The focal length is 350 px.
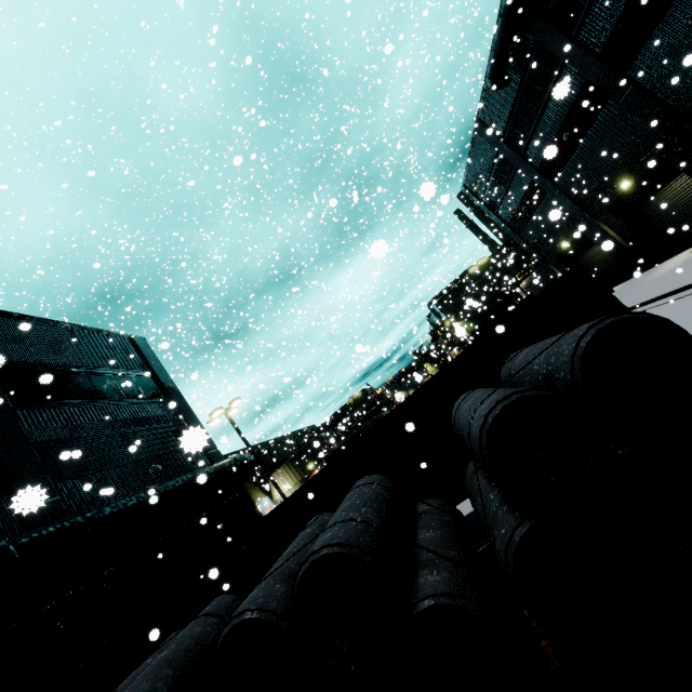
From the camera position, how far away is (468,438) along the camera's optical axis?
3.16 m

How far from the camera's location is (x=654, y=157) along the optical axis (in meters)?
16.3

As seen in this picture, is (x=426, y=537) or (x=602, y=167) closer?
(x=426, y=537)

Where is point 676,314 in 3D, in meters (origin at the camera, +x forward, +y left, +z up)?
(11.89, -11.35, 1.10)

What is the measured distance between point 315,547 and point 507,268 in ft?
258

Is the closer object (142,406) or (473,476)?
(473,476)

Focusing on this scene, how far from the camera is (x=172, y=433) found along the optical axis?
15.8 metres

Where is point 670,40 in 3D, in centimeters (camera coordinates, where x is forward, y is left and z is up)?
(1289, -1211, 1138)

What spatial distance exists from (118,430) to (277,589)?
43.2ft

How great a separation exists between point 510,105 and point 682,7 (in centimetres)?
974

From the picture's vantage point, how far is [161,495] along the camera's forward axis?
10.9 m

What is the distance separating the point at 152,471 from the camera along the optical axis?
13219 mm

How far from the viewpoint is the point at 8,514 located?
28.5 feet

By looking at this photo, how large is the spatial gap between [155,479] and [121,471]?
1325 mm

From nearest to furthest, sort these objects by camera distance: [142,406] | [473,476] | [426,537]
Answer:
[426,537] < [473,476] < [142,406]

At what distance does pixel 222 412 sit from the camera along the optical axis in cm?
2098

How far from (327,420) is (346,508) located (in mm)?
5507

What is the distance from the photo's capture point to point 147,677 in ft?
12.3

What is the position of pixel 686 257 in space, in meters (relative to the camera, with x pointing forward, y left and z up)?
(16.75, -16.46, 4.27)

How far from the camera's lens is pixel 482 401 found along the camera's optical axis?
314 cm

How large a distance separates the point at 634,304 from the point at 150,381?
2358 cm

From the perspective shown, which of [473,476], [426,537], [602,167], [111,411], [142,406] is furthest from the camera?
[602,167]
